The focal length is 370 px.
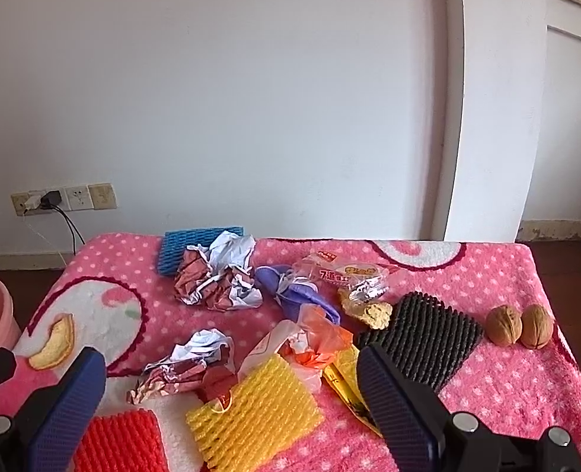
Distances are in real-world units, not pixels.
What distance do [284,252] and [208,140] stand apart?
664mm

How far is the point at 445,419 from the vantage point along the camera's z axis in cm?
7.8

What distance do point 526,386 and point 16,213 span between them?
1425mm

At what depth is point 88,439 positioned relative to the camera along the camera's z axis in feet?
0.603

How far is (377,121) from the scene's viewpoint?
0.920 metres

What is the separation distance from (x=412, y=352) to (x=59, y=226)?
1202 millimetres

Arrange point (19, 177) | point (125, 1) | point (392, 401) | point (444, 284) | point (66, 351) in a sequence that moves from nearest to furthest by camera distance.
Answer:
point (392, 401) < point (66, 351) < point (444, 284) < point (125, 1) < point (19, 177)

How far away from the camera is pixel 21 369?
0.772 ft

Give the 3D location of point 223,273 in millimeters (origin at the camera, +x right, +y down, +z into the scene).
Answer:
(-58, 32, 313)

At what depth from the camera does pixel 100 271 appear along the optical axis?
13.89 inches

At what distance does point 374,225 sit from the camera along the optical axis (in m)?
1.090

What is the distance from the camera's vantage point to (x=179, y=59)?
0.820m

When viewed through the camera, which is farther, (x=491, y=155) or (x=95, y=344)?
(x=491, y=155)

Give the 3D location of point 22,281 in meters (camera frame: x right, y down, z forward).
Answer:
(-1.018, 0.167, 1.117)

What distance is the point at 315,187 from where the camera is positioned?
1021 mm

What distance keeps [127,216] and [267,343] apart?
3.132 ft

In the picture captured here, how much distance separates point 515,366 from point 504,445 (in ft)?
0.759

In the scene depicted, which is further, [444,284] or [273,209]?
[273,209]

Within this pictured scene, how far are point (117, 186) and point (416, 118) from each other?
0.880 meters

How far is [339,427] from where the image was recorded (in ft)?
0.729

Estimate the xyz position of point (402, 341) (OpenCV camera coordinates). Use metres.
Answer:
(0.086, 0.077, 0.260)

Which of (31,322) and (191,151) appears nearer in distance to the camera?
(31,322)

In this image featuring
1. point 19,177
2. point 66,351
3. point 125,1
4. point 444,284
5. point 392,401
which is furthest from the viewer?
point 19,177
